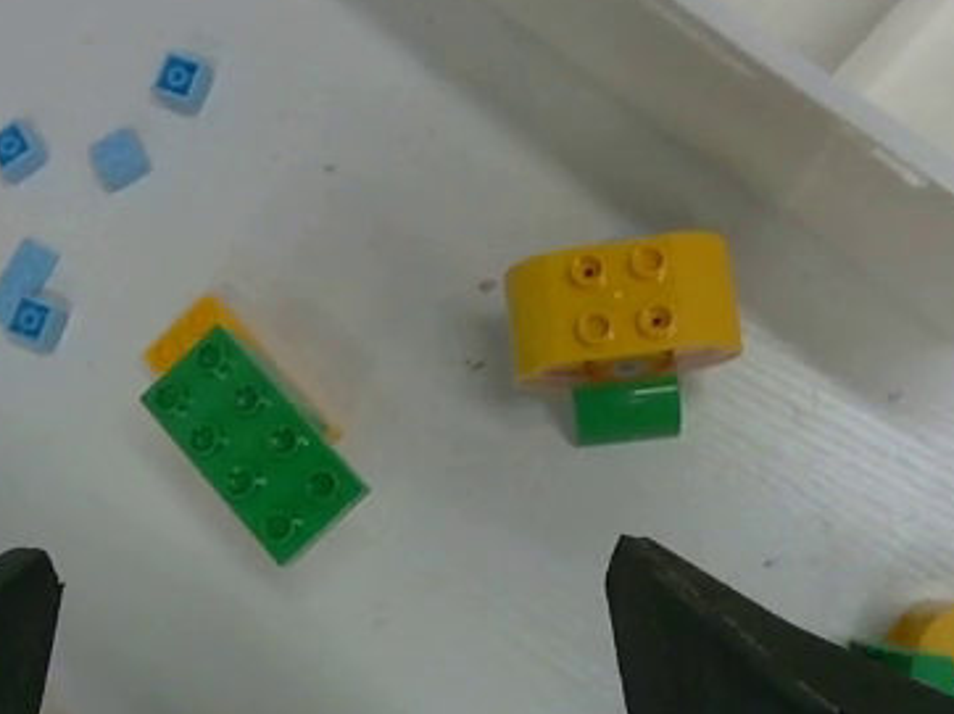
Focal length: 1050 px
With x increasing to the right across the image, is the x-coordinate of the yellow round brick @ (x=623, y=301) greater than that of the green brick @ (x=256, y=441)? yes
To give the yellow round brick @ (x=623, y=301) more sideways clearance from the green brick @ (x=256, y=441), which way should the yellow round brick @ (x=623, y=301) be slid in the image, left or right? right
